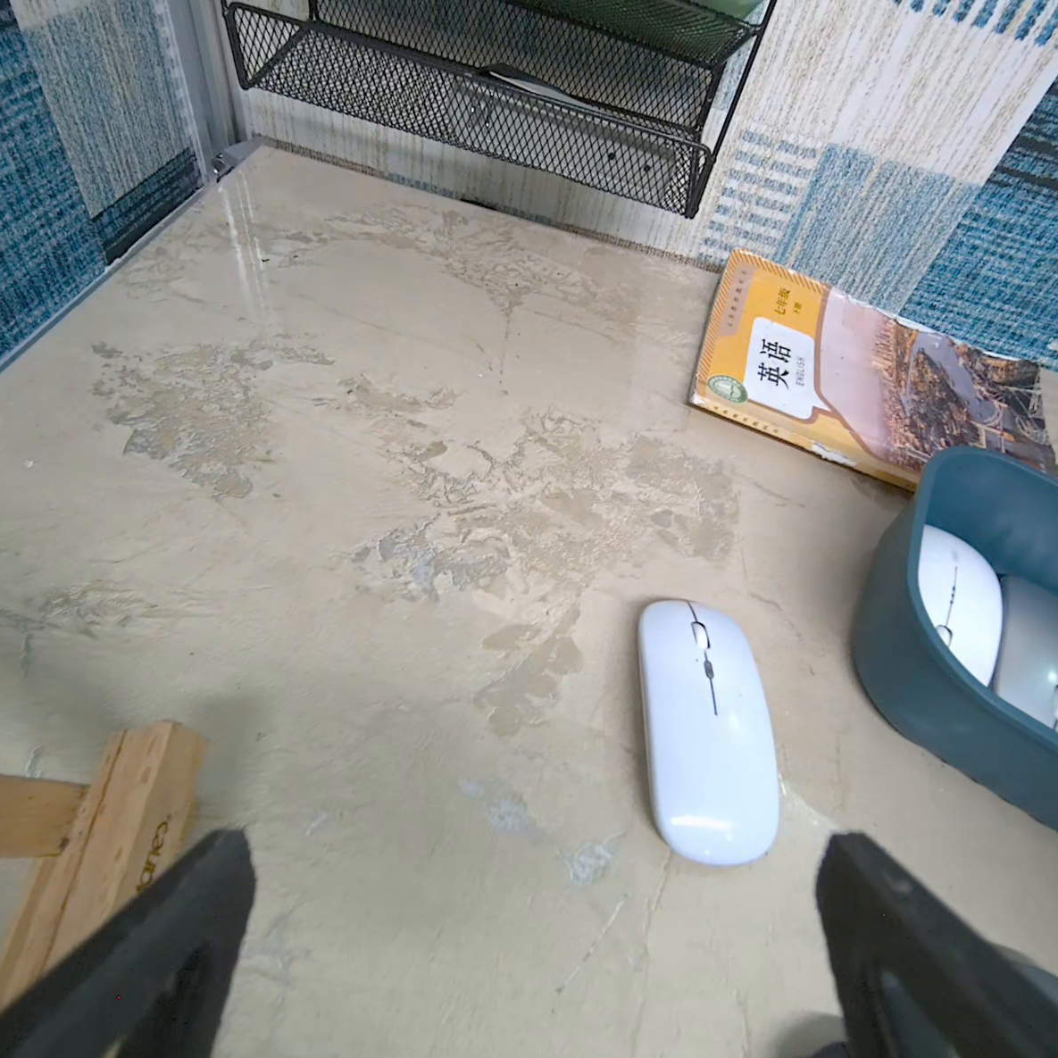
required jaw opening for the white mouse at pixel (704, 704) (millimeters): 55
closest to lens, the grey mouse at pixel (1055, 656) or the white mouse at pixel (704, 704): white mouse
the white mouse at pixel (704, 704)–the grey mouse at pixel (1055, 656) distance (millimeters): 202
